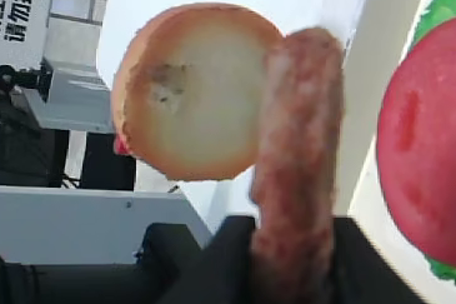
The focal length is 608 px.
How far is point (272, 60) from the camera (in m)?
0.113
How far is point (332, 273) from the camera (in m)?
0.097
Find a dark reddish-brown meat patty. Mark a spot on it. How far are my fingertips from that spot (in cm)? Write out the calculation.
Where the fingertips would meet: at (287, 254), depth ≈ 12.2 cm
Dark reddish-brown meat patty: at (297, 173), depth ≈ 10.1 cm
Ahead = object depth - fingertip depth = 10.1 - 12.2 = -2.1 cm
Right of the fingertips ≈ 0.2 cm
Down from the fingertips ≈ -1.8 cm
Distance = √(ahead² + right² + down²) = √((-2.1)² + 0.2² + (-1.8)²) = 2.8 cm
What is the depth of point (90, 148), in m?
1.922
